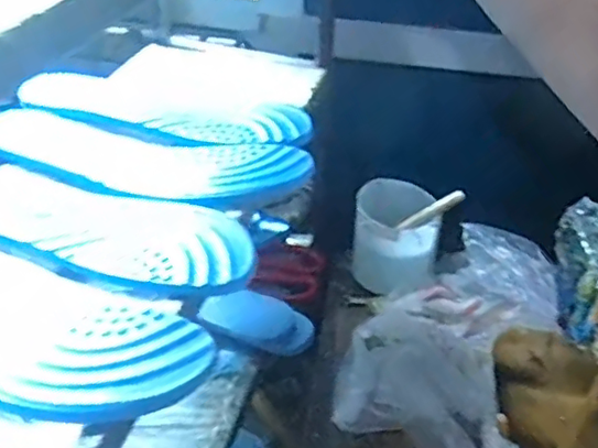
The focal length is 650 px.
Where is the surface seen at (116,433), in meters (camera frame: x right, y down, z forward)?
(-0.094, 0.110, 0.340)

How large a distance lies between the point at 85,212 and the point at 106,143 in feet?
0.308

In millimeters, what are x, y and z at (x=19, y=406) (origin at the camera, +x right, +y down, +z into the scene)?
(-143, 96, 345)

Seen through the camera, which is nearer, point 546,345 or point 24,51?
point 24,51

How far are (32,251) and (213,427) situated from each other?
0.721 ft

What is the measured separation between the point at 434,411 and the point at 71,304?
291 mm

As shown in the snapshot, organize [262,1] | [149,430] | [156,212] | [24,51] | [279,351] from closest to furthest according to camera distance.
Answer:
[24,51] < [156,212] < [149,430] < [279,351] < [262,1]

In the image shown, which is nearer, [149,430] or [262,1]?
[149,430]

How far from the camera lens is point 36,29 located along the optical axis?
24.1 cm

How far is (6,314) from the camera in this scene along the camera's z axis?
0.404 metres

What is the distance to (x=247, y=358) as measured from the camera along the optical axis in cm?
61.9

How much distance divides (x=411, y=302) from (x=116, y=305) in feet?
0.993

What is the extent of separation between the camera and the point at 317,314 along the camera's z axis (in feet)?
2.251

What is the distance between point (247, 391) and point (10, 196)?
10.09 inches

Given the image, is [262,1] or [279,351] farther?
[262,1]

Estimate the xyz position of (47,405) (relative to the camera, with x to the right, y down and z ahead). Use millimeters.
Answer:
(-129, 96, 346)

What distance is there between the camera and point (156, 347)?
14.81 inches

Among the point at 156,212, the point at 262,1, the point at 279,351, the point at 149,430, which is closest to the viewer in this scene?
the point at 156,212

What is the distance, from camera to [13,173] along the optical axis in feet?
1.725

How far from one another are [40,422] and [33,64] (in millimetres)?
186

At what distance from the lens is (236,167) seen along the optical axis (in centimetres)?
54.3

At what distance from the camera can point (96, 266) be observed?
0.440m

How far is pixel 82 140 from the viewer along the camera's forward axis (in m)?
0.569
